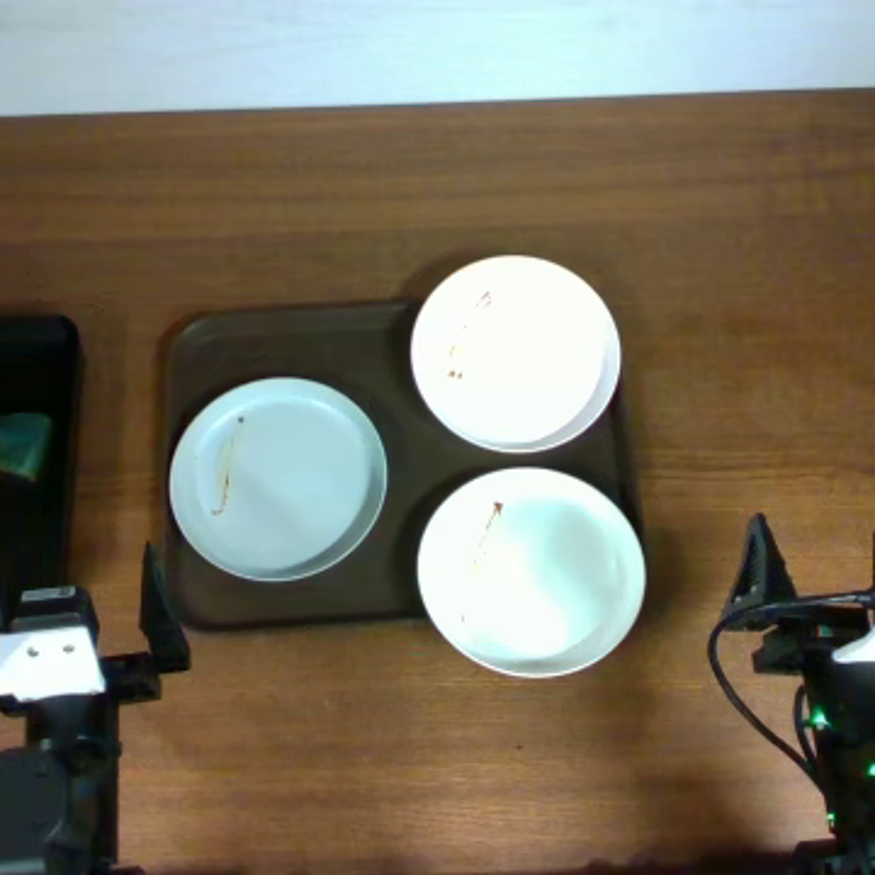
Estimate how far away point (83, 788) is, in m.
0.62
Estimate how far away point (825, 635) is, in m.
0.69
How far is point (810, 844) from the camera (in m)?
0.71
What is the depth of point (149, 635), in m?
0.72
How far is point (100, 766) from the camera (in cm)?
68.0
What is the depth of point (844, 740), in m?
0.69
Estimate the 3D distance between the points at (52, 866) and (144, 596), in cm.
18.5
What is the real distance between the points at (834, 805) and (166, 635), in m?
0.43
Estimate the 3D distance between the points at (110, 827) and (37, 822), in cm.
8.9
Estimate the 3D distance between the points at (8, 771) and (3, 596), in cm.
18.4
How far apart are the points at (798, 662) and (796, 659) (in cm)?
0.6
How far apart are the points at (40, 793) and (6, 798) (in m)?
0.02
